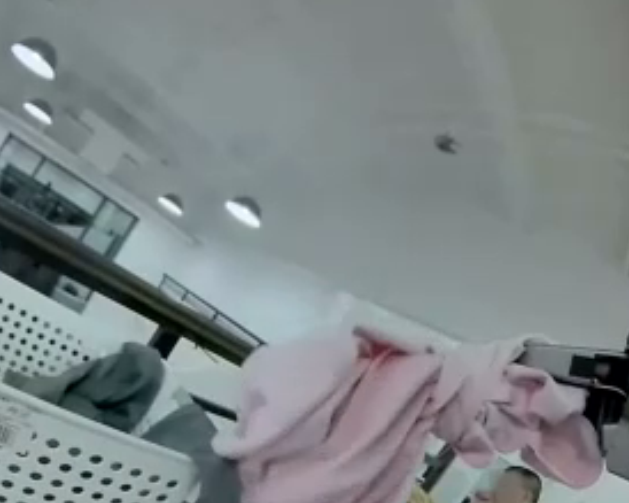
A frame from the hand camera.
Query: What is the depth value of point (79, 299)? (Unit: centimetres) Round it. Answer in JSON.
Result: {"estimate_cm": 588}
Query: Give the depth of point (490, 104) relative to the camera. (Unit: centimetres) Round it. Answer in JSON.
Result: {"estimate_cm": 292}
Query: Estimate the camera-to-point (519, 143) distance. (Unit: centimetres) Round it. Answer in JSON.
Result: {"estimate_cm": 300}
